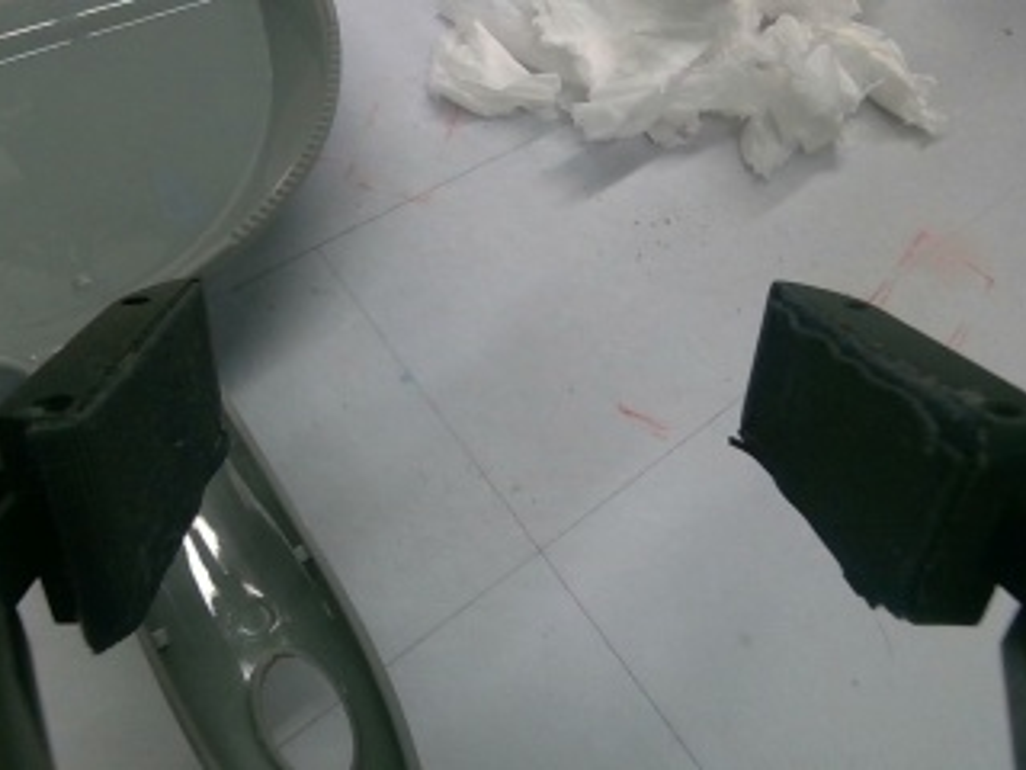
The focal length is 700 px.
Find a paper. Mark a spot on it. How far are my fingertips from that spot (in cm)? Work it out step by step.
Where the fingertips would meet: pixel (473, 355), depth: about 10.8 cm
Paper: pixel (642, 65), depth: about 18.5 cm
Ahead = object depth - fingertip depth = 18.5 - 10.8 = 7.7 cm
Right of the fingertips: about 4.9 cm
Down from the fingertips: about -8.1 cm
Straight-line distance = sqrt(ahead^2 + right^2 + down^2) = sqrt(7.7^2 + 4.9^2 + (-8.1)^2) = 12.2 cm
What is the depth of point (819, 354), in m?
0.084
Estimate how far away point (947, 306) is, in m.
0.187
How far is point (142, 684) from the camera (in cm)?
12.9
